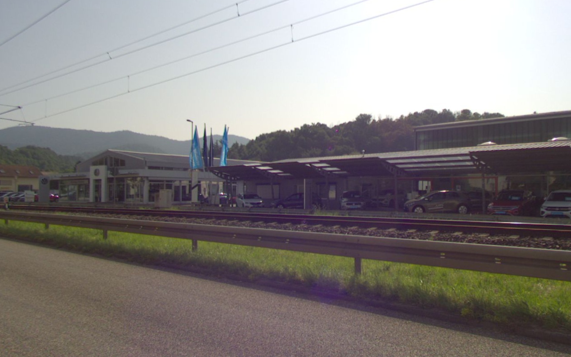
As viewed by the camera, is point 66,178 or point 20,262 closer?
point 20,262

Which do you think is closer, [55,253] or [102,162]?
[55,253]

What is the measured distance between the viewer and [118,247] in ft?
34.4

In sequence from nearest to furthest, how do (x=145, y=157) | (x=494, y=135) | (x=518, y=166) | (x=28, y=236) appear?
(x=28, y=236), (x=518, y=166), (x=494, y=135), (x=145, y=157)

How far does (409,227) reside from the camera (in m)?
11.2

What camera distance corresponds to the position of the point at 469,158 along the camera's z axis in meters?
29.5

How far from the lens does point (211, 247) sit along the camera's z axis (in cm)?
986

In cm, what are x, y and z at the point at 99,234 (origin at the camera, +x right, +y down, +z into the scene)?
(-536, 156, 1327)

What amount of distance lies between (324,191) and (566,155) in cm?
1941

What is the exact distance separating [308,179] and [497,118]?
2138 centimetres

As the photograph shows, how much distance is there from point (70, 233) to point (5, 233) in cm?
336

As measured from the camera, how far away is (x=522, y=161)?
25.2 m

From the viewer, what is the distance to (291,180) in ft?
133

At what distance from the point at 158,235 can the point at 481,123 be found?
38.5m

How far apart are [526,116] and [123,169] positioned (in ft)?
148

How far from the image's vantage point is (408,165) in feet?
95.4

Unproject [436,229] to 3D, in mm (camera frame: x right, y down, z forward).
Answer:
(3711, 1215, 10802)

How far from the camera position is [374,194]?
1552 inches

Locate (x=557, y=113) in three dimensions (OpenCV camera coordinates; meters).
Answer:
(23.17, -5.42, 36.91)

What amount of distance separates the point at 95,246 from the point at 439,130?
39.3 m

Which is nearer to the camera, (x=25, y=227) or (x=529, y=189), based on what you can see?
(x=25, y=227)

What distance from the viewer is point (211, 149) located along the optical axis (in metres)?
45.9

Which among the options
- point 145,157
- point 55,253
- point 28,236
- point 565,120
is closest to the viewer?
point 55,253
